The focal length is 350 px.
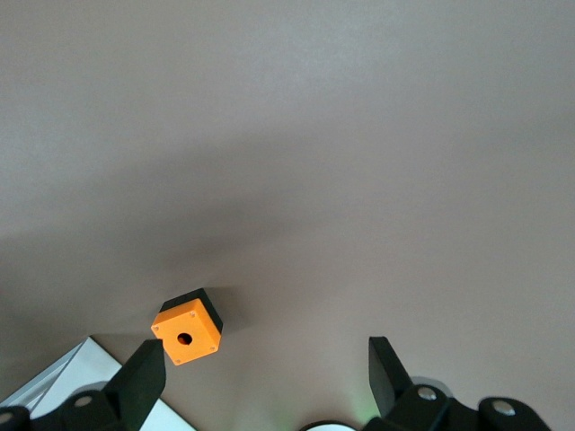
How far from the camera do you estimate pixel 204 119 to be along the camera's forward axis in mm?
467

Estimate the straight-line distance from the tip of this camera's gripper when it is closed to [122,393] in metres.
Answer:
0.066

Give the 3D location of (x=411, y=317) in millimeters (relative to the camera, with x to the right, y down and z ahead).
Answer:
(205, 170, 585)

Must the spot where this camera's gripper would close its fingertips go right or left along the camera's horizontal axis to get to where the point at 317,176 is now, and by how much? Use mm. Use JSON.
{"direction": "right", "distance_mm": 51}

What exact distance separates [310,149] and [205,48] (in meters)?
0.187

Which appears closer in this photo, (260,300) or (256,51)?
(256,51)

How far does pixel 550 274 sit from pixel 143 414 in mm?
655

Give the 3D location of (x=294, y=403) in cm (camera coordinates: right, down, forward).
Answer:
(0.9, 34.7, 64.1)

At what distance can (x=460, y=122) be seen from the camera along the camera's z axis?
48.0cm

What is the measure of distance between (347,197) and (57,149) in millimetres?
410

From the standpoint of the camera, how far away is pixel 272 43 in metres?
0.439

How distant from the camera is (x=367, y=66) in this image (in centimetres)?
45.2

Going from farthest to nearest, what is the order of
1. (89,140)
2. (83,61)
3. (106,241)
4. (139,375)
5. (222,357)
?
(222,357) → (106,241) → (89,140) → (83,61) → (139,375)

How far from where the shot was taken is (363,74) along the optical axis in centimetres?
45.5

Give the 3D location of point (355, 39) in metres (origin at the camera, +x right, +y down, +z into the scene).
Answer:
(0.084, -0.227, 0.441)

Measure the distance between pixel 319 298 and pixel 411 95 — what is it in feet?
1.095

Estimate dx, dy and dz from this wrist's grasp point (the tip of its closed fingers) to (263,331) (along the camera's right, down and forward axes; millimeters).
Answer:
(-33, 134, 421)

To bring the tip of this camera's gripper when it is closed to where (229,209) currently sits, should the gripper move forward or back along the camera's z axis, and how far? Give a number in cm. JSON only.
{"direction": "forward", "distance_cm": 34.7}

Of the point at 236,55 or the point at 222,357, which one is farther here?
the point at 222,357

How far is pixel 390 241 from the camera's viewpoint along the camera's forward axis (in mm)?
538

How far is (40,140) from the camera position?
18.45 inches

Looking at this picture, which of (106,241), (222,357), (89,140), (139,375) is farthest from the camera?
(222,357)

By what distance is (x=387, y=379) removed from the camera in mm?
119

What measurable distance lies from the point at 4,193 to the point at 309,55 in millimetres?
468

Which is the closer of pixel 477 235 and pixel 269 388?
pixel 477 235

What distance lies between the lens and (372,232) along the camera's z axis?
0.530 meters

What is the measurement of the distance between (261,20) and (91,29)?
21.2 cm
